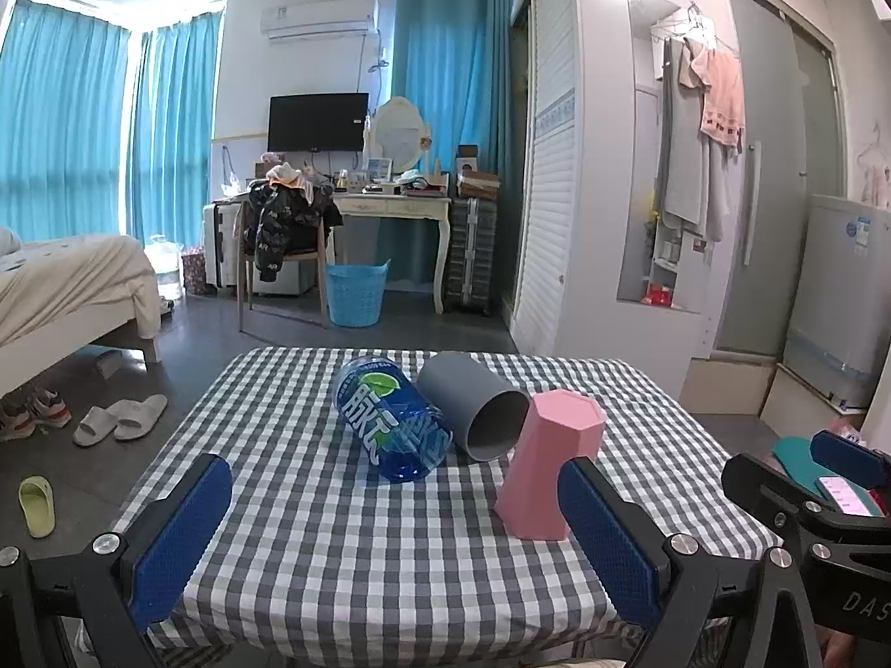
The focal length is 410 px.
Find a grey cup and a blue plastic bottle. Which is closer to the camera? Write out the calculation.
Grey cup: pixel (475, 391), depth ≈ 32.9 cm
Blue plastic bottle: pixel (406, 438), depth ≈ 29.3 cm
Comparison: 29.3 < 32.9
Closer to the camera: blue plastic bottle
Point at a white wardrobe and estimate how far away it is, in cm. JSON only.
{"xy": [588, 128], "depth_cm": 103.7}
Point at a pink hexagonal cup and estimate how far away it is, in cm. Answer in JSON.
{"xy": [563, 423], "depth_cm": 22.6}
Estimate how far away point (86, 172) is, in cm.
235.6
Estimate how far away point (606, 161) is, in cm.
106.6
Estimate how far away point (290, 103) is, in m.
2.463
